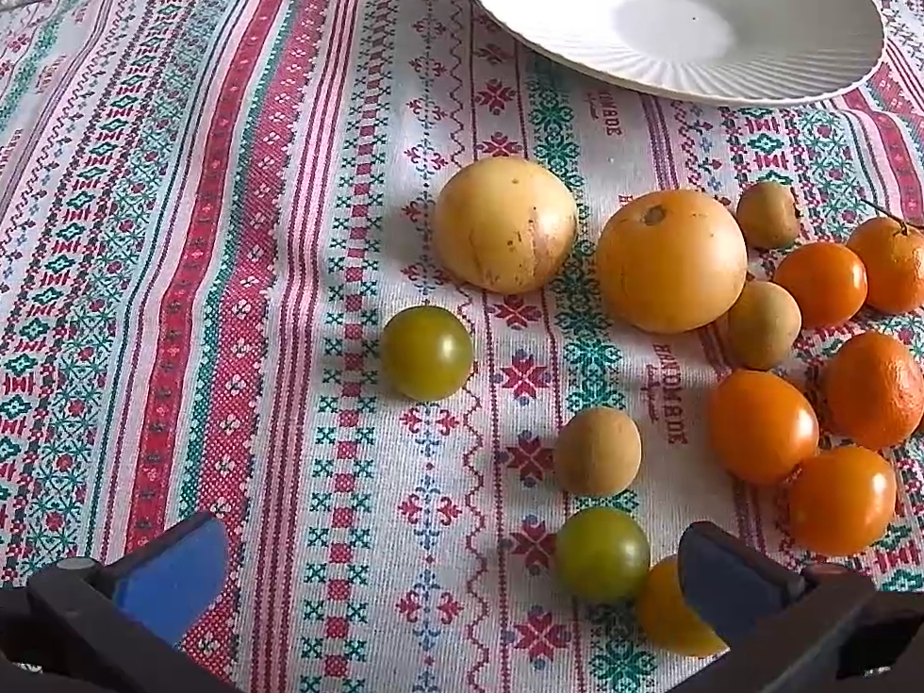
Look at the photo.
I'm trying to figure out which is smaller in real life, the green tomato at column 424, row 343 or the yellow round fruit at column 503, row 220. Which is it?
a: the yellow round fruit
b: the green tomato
b: the green tomato
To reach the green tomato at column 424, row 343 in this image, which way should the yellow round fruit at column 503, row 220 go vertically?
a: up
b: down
b: down
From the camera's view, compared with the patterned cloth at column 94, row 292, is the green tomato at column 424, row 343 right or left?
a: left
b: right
b: right
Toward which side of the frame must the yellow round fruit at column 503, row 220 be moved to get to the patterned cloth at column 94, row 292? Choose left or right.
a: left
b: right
a: left
